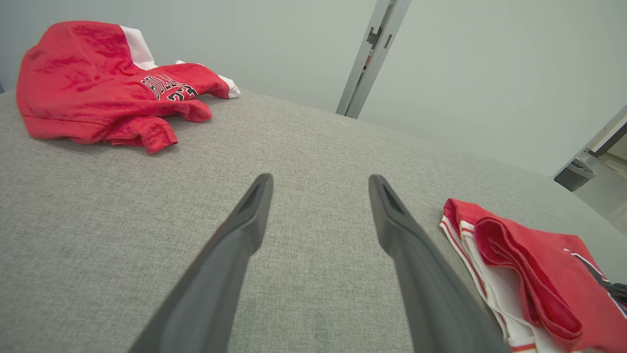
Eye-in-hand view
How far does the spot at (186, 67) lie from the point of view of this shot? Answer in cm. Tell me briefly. 30.6 centimeters.
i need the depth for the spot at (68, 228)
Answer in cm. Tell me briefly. The depth is 15.2 centimeters.
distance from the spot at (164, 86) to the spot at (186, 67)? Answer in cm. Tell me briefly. I get 5.5 centimeters.
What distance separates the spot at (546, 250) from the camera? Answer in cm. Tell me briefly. Roughly 21.1 centimeters from the viewpoint.
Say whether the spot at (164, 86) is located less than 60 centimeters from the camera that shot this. yes
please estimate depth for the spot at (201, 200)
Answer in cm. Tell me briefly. I'd estimate 19.8 centimeters.
